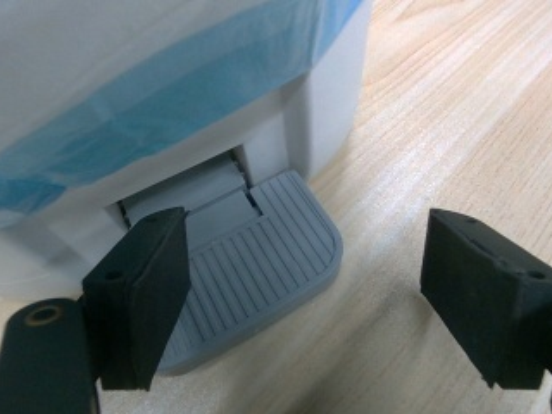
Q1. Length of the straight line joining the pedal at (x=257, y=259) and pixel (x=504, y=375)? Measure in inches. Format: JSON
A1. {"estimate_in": 2.6}

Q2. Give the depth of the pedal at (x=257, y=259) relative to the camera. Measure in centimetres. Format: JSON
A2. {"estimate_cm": 10.9}

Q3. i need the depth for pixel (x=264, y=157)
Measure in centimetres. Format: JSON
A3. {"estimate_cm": 11.5}

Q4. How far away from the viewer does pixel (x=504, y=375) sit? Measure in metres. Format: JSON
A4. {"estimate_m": 0.065}

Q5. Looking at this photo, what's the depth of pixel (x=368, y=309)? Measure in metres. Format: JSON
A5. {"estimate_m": 0.108}

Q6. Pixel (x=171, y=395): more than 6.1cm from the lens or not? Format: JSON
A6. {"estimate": true}

